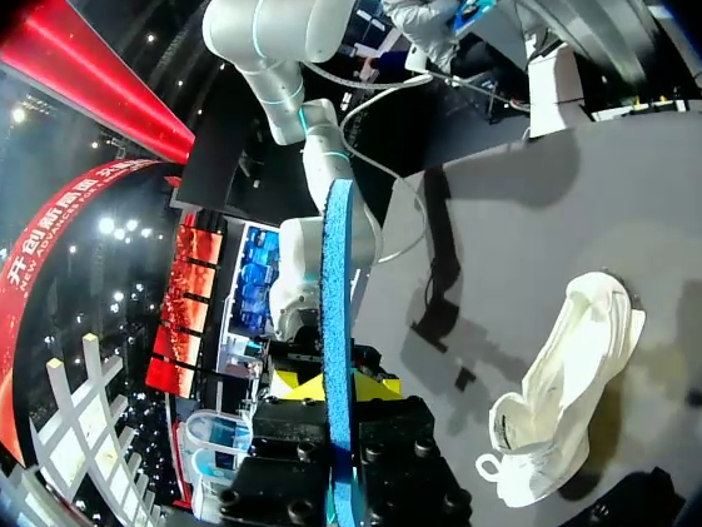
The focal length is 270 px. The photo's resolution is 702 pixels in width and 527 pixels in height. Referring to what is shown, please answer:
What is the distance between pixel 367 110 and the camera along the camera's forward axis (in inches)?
88.47

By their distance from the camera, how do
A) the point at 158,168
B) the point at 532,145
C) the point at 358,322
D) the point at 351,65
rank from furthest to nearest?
the point at 158,168, the point at 351,65, the point at 358,322, the point at 532,145

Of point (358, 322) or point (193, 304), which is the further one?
point (193, 304)

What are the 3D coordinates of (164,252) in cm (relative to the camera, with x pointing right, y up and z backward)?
(-428.1, 31.6, -500.3)

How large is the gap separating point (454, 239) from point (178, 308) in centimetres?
633.6

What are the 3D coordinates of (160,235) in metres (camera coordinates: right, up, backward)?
(-4.310, 0.683, -4.873)

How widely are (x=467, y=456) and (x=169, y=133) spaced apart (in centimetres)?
520.2

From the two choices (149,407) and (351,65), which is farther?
(149,407)

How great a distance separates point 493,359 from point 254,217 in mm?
2354

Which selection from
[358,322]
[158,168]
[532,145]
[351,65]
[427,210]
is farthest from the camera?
[158,168]

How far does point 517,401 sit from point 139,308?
6855 millimetres

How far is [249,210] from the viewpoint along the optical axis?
2.321 m

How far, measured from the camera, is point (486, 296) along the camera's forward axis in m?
0.419

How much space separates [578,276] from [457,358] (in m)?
0.271

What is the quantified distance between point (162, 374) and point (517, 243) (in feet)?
23.479

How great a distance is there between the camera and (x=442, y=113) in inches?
83.33

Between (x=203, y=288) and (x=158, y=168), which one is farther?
(x=203, y=288)

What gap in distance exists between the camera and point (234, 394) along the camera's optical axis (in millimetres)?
5170

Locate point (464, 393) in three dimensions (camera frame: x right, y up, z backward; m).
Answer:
(0.199, -0.225, -0.391)

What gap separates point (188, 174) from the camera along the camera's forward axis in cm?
193.3

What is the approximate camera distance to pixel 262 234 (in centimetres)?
556.4

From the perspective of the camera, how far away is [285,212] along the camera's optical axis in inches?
93.09

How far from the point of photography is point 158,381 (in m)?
4.774
